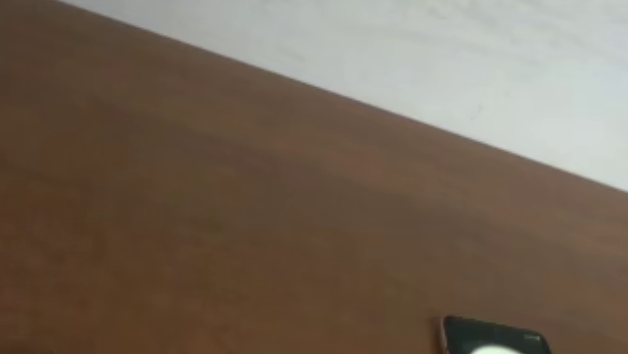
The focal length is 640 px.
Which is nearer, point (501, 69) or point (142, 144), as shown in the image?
point (142, 144)

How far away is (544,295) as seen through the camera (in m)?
0.43

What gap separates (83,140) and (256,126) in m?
0.14

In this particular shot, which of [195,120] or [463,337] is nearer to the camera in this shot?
[463,337]

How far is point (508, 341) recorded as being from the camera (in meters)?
0.37

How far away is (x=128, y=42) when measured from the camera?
58.6cm

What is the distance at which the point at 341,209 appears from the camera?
459 mm

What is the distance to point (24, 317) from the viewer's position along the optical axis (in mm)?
307

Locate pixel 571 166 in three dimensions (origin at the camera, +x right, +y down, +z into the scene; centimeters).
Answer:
(26.4, -1.1, 63.1)

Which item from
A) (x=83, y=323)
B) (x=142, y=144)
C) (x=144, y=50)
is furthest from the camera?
(x=144, y=50)

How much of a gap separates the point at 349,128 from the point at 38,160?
0.848ft

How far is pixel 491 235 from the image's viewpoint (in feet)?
1.59

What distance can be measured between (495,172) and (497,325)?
0.750 ft

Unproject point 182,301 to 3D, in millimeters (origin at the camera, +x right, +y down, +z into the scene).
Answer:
(-68, 65, 341)

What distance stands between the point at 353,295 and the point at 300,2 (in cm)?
31.0

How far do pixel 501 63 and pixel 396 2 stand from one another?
11.4 centimetres

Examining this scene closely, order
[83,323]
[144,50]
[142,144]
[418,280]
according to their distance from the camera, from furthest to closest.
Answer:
[144,50], [142,144], [418,280], [83,323]

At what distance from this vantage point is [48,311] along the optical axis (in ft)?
1.02

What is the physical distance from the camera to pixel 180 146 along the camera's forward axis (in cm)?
46.7

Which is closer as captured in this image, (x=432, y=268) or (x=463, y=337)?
(x=463, y=337)

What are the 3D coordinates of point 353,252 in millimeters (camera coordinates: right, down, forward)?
(27, 50, 419)

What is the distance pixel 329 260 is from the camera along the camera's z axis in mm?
404

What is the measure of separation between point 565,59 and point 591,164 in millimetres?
118
